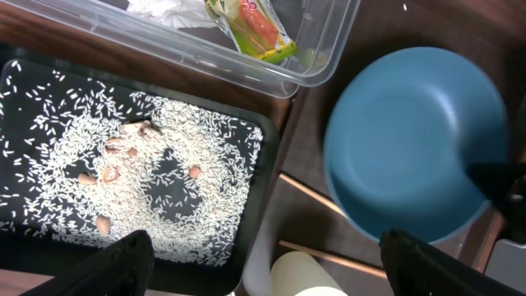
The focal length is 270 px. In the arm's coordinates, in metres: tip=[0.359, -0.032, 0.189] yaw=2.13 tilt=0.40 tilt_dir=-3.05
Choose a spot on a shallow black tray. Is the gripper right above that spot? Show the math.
Shallow black tray: at (37, 256)
Going straight down, the gripper lands at: (229, 161)
Gap right in the picture ≈ -0.184 m
Gap up in the picture ≈ -0.089 m
Picture right, in the arm's axes = (cos(yaw), sin(yaw)) = (cos(2.13), sin(2.13)) = (-0.531, 0.848)
Picture up, in the arm's axes = (-sin(yaw), cos(yaw)) = (-0.848, -0.531)
Move = gap right · picture right + gap up · picture up = -0.184 · (-0.531, 0.848) + (-0.089) · (-0.848, -0.531) = (0.173, -0.109) m
New position = tip + move = (0.359, -0.032) + (0.173, -0.109) = (0.532, -0.141) m
Length of the move = √(0.173² + (-0.109)²) = 0.204 m
Lined up (within 0.02 m)? 0.204 ≥ 0.02, so no
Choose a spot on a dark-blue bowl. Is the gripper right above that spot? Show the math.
Dark-blue bowl: at (417, 127)
Going straight down, the gripper lands at: (229, 161)
Gap right in the picture ≈ 0.220 m
Gap up in the picture ≈ 0.039 m
Picture right, in the arm's axes = (cos(yaw), sin(yaw)) = (cos(2.13), sin(2.13)) = (-0.531, 0.848)
Picture up, in the arm's axes = (-sin(yaw), cos(yaw)) = (-0.848, -0.531)
Move = gap right · picture right + gap up · picture up = 0.220 · (-0.531, 0.848) + 0.039 · (-0.848, -0.531) = (-0.150, 0.166) m
New position = tip + move = (0.359, -0.032) + (-0.150, 0.166) = (0.209, 0.134) m
Length of the move = √((-0.150)² + 0.166²) = 0.224 m
Lined up (within 0.02 m)? 0.224 ≥ 0.02, so no
